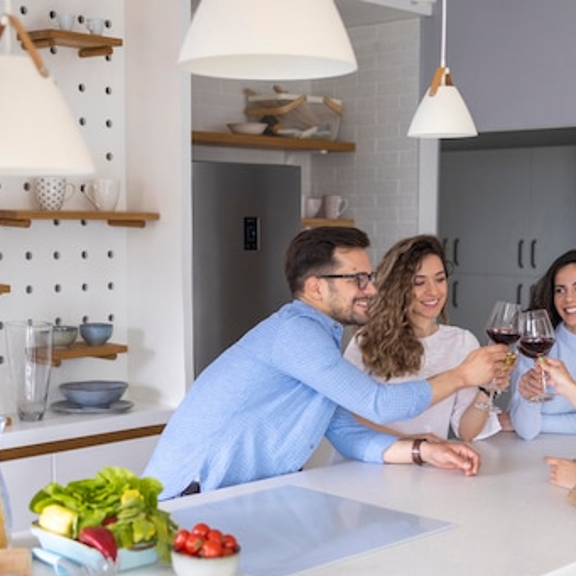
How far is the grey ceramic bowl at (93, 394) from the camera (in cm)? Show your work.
Edges: (59, 389), (127, 389)
Real size ≈ 28.0 cm
Apparent size = 127 - 59 = 68 px
Focal length ≈ 1140 px
Depth = focal length * real size / apparent size = 1140 * 28.0 / 68 = 469.4 cm
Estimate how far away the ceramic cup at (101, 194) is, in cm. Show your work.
Edges: (84, 193), (119, 193)
Real size ≈ 14.6 cm
Apparent size = 119 - 84 = 35 px
Depth = focal length * real size / apparent size = 1140 * 14.6 / 35 = 475.5 cm
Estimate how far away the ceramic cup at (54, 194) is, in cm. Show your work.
Edges: (32, 190), (72, 190)
Real size ≈ 16.2 cm
Apparent size = 72 - 32 = 40 px
Depth = focal length * real size / apparent size = 1140 * 16.2 / 40 = 461.7 cm
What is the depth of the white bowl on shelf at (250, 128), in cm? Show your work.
Edges: (227, 127), (266, 128)
Real size ≈ 19.9 cm
Apparent size = sqrt((266 - 227)^2 + (128 - 127)^2) = 39 px
Depth = focal length * real size / apparent size = 1140 * 19.9 / 39 = 581.7 cm
